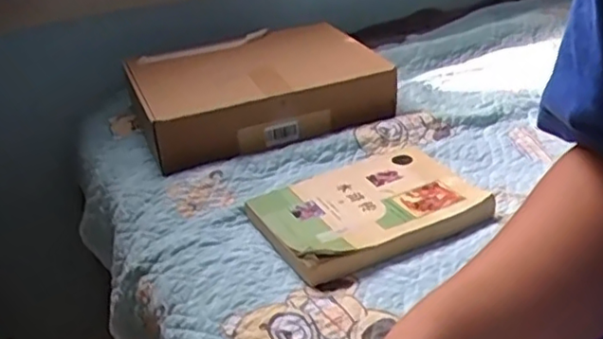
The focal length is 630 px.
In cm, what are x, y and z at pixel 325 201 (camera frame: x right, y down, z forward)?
(2.8, 3.7, 73.6)

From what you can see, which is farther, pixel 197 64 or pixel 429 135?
pixel 197 64

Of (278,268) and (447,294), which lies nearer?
(447,294)

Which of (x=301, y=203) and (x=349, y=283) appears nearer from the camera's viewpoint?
(x=349, y=283)

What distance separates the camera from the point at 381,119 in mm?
898

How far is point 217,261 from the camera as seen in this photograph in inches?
26.26

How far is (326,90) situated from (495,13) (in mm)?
614

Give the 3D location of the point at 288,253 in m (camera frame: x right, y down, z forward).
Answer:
(-0.013, 0.087, 0.657)

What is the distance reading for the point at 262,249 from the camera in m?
0.695

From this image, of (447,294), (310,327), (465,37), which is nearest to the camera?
(447,294)

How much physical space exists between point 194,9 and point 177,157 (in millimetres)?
369

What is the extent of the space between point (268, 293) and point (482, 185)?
32.0cm

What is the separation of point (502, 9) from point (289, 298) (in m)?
0.969

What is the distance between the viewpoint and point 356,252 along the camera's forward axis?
0.641 meters

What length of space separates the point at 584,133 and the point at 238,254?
0.417 meters

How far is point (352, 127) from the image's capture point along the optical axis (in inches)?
35.12

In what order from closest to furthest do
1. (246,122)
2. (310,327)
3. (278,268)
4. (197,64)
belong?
(310,327)
(278,268)
(246,122)
(197,64)

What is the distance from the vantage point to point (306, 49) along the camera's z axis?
1.018 m

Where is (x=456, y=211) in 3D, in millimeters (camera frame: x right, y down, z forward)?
(171, 47, 697)

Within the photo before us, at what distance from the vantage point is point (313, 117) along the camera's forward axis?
2.938 ft

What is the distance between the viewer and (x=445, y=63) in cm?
112.7

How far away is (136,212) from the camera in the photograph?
780 mm

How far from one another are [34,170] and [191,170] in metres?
0.526
